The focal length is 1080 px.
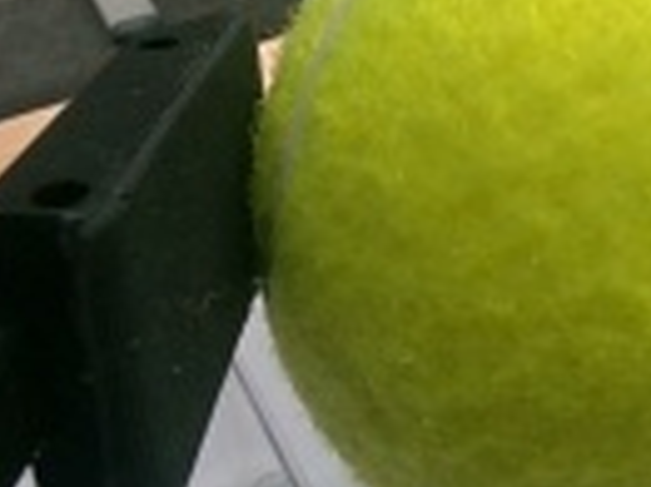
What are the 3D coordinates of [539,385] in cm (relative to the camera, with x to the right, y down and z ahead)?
(1.7, 1.1, 8.6)

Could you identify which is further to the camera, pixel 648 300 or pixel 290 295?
pixel 290 295

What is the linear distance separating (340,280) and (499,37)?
0.083 feet

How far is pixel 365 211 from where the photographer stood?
0.09 m

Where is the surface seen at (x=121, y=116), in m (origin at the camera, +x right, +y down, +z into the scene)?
(-0.016, -0.010, 0.092)

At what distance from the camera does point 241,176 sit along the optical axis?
10.6cm

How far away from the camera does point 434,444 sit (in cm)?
9.3

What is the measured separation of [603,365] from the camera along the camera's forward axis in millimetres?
83

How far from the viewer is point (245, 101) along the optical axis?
108mm

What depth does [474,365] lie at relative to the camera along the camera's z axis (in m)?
0.09

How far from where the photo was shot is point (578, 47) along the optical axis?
0.270 feet

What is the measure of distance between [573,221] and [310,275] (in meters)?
0.03

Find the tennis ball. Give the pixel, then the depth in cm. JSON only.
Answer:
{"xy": [633, 201], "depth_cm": 8.1}

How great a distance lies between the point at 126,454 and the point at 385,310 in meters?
0.02

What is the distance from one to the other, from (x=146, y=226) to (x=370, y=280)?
0.062 ft

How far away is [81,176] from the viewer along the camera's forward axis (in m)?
0.09
